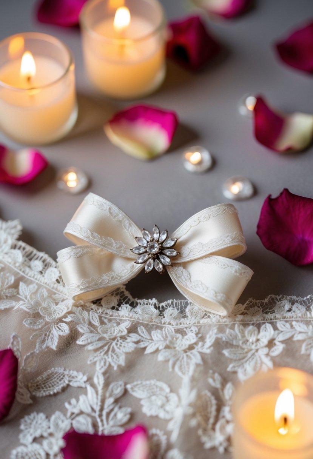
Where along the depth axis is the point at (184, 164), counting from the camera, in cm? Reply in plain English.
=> In camera coordinates, the point at (184, 164) has a depth of 49.9 centimetres.
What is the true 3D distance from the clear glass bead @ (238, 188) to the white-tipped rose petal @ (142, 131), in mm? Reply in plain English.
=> The distance of the clear glass bead @ (238, 188) from the white-tipped rose petal @ (142, 131) is about 75 millimetres.
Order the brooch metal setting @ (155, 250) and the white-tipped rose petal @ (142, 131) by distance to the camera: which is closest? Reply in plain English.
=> Measured from the camera, the closer of the brooch metal setting @ (155, 250) and the white-tipped rose petal @ (142, 131) is the brooch metal setting.
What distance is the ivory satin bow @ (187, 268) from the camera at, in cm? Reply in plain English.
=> The ivory satin bow @ (187, 268) appears at a camera distance of 43.3 centimetres.
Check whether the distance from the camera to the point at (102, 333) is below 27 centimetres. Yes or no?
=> no
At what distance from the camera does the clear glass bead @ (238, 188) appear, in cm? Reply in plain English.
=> The clear glass bead @ (238, 188) appears at a camera distance of 48.5 centimetres.
